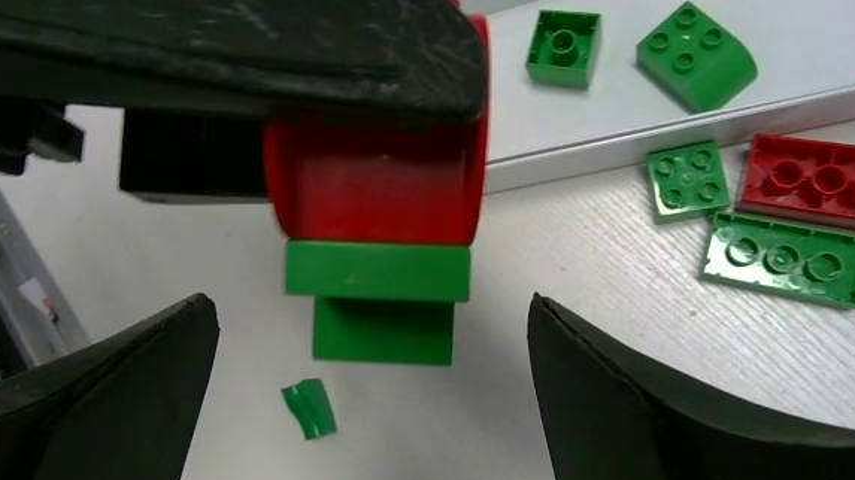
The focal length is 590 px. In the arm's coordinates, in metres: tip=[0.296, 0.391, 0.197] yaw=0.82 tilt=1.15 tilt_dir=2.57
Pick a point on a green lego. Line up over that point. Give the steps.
Green lego: pixel (375, 270)
Where the gripper would land: (508, 349)
Error right in the picture ≈ 0.025 m (measured parallel to the ground, though from here the point appears left of the landing spot)
Error up in the picture ≈ 0.000 m
Picture right, in the arm's axes = (cos(yaw), sin(yaw)) = (cos(0.82), sin(0.82)) = (0.682, 0.731)
Picture up, in the arm's axes = (-sin(yaw), cos(yaw)) = (-0.731, 0.682)
Move = error right * picture right + error up * picture up = 0.025 * (0.682, 0.731) + 0.000 * (-0.731, 0.682) = (0.017, 0.018) m
Target = tip + move = (0.296, 0.391) + (0.017, 0.018) = (0.313, 0.409) m
Length of the move = sqrt(0.017^2 + 0.018^2) = 0.025 m
Lined up before the move (within 0.02 m)? 0.025 >= 0.02, so no
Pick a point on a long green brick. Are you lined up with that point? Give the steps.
Long green brick: pixel (791, 261)
Where the gripper would land: (508, 349)
Error right in the picture ≈ 0.133 m
Error up in the picture ≈ 0.036 m
Picture right, in the arm's axes = (cos(yaw), sin(yaw)) = (cos(0.82), sin(0.82)) = (0.682, 0.731)
Picture up, in the arm's axes = (-sin(yaw), cos(yaw)) = (-0.731, 0.682)
Move = error right * picture right + error up * picture up = 0.133 * (0.682, 0.731) + 0.036 * (-0.731, 0.682) = (0.064, 0.122) m
Target = tip + move = (0.296, 0.391) + (0.064, 0.122) = (0.360, 0.513) m
Length of the move = sqrt(0.064^2 + 0.122^2) = 0.138 m
Lined up (within 0.02 m)? 0.138 >= 0.02, so no
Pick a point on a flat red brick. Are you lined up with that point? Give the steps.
Flat red brick: pixel (810, 173)
Where the gripper would land: (508, 349)
Error right in the picture ≈ 0.143 m
Error up in the picture ≈ 0.074 m
Picture right, in the arm's axes = (cos(yaw), sin(yaw)) = (cos(0.82), sin(0.82)) = (0.682, 0.731)
Picture up, in the arm's axes = (-sin(yaw), cos(yaw)) = (-0.731, 0.682)
Move = error right * picture right + error up * picture up = 0.143 * (0.682, 0.731) + 0.074 * (-0.731, 0.682) = (0.043, 0.155) m
Target = tip + move = (0.296, 0.391) + (0.043, 0.155) = (0.339, 0.546) m
Length of the move = sqrt(0.043^2 + 0.155^2) = 0.161 m
Lined up (within 0.02 m)? 0.161 >= 0.02, so no
